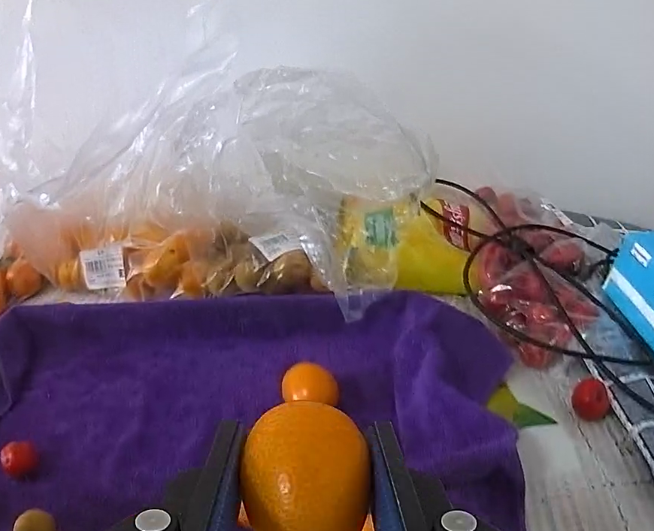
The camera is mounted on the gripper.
Operator: Determine whether the oval orange near (303, 486) is located at a distance greater than 5.1 in from the camera.
Robot: No
Operator: Determine the distance from the oval orange near (303, 486) to the surface at (411, 296). [inches] Just the number.
Robot: 8.9
Operator: Depth of the surface at (110, 385) from the viewer, in inches? Just the number.
Robot: 11.4
Operator: What depth does the camera see the surface at (42, 322) at, in inches? Just the number.
Robot: 12.5
Operator: How far from the camera would you say the surface at (171, 154) is, in inches? Just the number.
Robot: 11.9
Operator: Tell me the distance from the camera to the surface at (411, 296). [inches] Just the number.
Robot: 12.1
